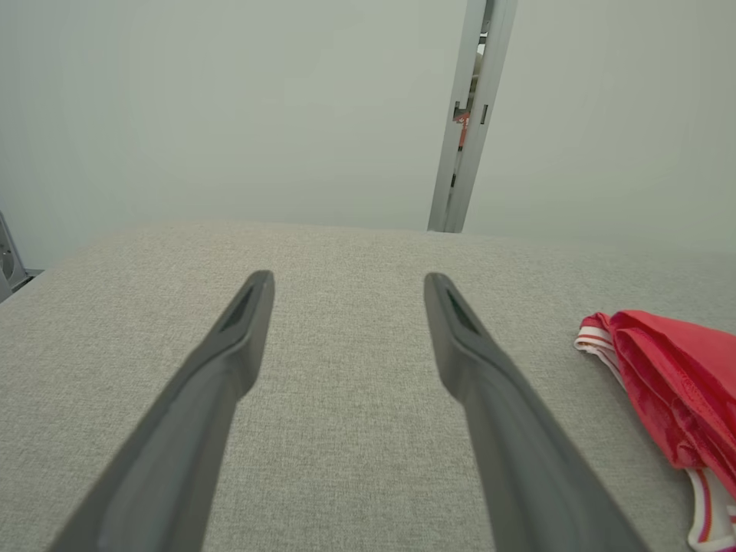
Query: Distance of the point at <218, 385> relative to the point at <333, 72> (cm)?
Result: The real-world distance between the point at <333, 72> and the point at <218, 385> is approximately 70.2 cm.
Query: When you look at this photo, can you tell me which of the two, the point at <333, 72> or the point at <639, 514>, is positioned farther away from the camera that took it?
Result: Of the point at <333, 72> and the point at <639, 514>, the more distant from the viewpoint is the point at <333, 72>.
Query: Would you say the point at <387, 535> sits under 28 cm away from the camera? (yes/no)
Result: yes
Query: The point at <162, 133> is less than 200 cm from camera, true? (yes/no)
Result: yes
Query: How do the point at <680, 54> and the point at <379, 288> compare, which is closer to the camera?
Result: The nearer to the camera, of the point at <680, 54> and the point at <379, 288>, is the point at <379, 288>.
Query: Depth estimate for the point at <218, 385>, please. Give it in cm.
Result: Seen from the camera, the point at <218, 385> lies at a depth of 7.1 cm.
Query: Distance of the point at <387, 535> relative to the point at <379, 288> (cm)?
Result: The actual distance between the point at <379, 288> and the point at <387, 535> is close to 20.4 cm.
